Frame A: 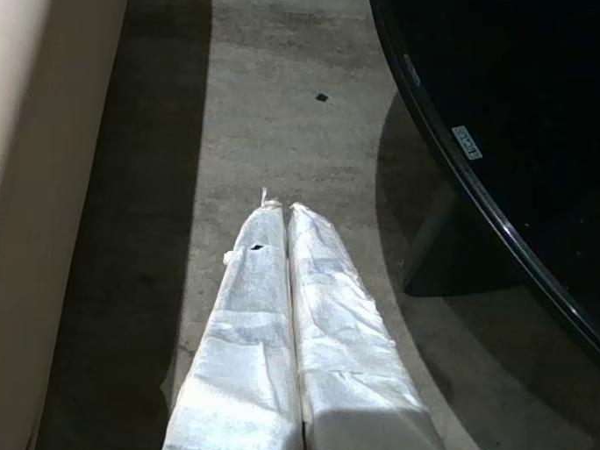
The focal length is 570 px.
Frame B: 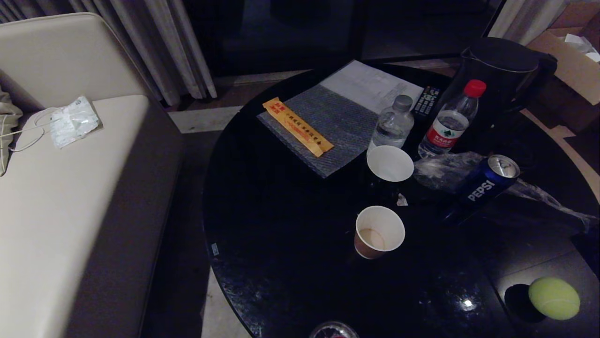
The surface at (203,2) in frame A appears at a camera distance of 1041 mm.
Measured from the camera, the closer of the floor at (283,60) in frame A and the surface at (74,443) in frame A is the surface at (74,443) in frame A.
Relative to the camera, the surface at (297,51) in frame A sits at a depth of 1019 mm.
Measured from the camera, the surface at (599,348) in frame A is 328 mm away.
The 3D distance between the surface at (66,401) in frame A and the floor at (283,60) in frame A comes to 658 mm.
